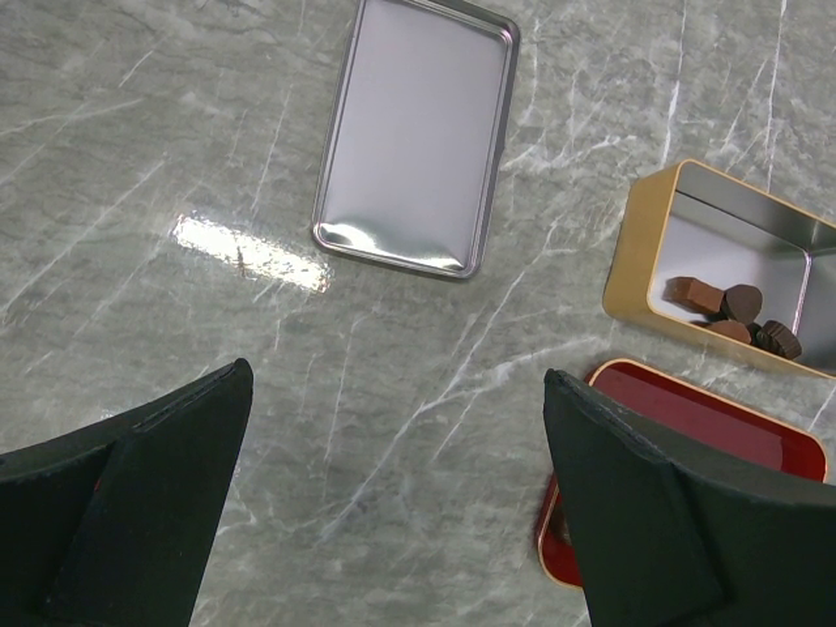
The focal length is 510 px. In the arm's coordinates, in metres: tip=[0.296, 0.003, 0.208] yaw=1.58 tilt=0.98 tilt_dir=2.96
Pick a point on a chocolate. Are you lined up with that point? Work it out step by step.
Chocolate: at (689, 293)
Where the gripper would land if it went straight down: (326, 362)
Offset right in the image: about 0.274 m
Offset up in the image: about 0.056 m
Image right, in the arm's axes = (cos(yaw), sin(yaw)) = (cos(1.58), sin(1.58)) = (-0.009, 1.000)
Image up, in the arm's axes = (-sin(yaw), cos(yaw)) = (-1.000, -0.009)
Move = offset right * image right + offset up * image up = 0.274 * (-0.009, 1.000) + 0.056 * (-1.000, -0.009) = (-0.058, 0.273) m
Target = tip + move = (0.296, 0.003) + (-0.058, 0.273) = (0.238, 0.276) m
Distance to move = sqrt((-0.058)^2 + 0.273^2) = 0.279 m
Lined up (within 0.02 m)? 0.279 >= 0.02, so no
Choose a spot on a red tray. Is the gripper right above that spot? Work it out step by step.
Red tray: at (715, 421)
Where the gripper would land if it went straight down: (326, 362)
Offset right in the image: about 0.316 m
Offset up in the image: about -0.045 m
Image right, in the arm's axes = (cos(yaw), sin(yaw)) = (cos(1.58), sin(1.58)) = (-0.009, 1.000)
Image up, in the arm's axes = (-sin(yaw), cos(yaw)) = (-1.000, -0.009)
Move = offset right * image right + offset up * image up = 0.316 * (-0.009, 1.000) + (-0.045) * (-1.000, -0.009) = (0.042, 0.316) m
Target = tip + move = (0.296, 0.003) + (0.042, 0.316) = (0.338, 0.319) m
Distance to move = sqrt(0.042^2 + 0.316^2) = 0.319 m
Lined up (within 0.02 m)? 0.319 >= 0.02, so no
